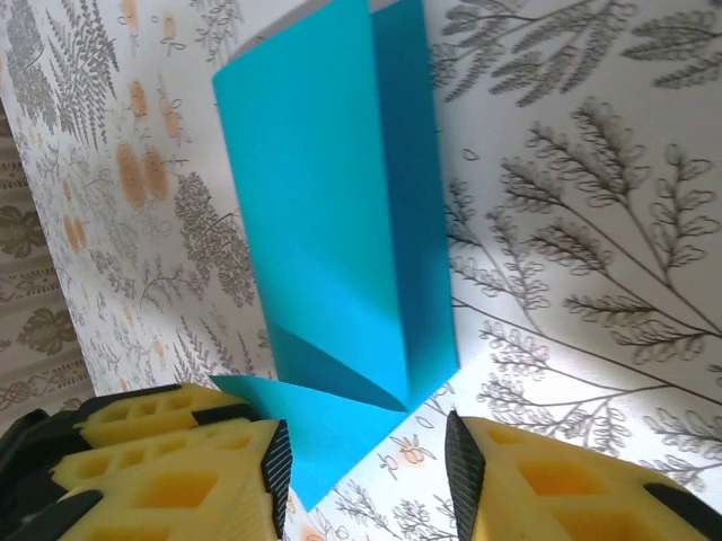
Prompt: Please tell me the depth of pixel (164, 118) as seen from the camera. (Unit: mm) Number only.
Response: 218

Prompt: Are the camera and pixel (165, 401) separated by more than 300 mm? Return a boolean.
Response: false

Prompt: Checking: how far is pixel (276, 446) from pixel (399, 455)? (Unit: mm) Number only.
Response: 90

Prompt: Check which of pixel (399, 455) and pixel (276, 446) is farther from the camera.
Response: pixel (399, 455)

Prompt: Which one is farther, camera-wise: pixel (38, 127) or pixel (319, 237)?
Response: pixel (38, 127)

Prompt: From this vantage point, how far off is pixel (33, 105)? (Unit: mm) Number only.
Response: 397

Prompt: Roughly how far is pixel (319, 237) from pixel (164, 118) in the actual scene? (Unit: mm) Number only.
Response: 141

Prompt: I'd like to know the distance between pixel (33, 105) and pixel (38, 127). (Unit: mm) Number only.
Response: 20

